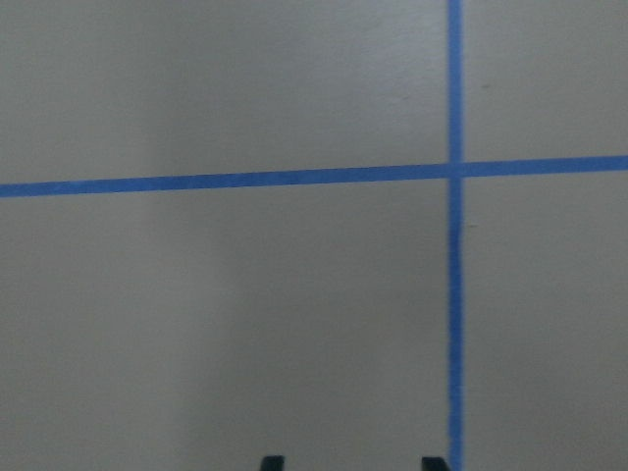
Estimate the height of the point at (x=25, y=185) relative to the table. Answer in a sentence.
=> It's 0.0 centimetres up.
